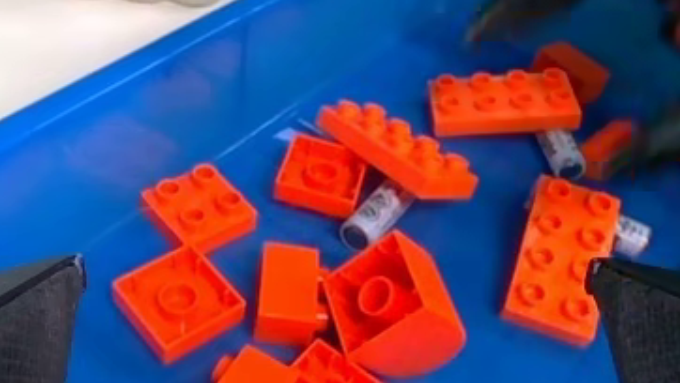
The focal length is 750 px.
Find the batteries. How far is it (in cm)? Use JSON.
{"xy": [378, 216], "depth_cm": 26.1}
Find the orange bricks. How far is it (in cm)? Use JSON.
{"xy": [553, 250], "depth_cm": 25.6}
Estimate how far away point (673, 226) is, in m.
0.29
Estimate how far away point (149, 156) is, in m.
0.25
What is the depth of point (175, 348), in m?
0.22
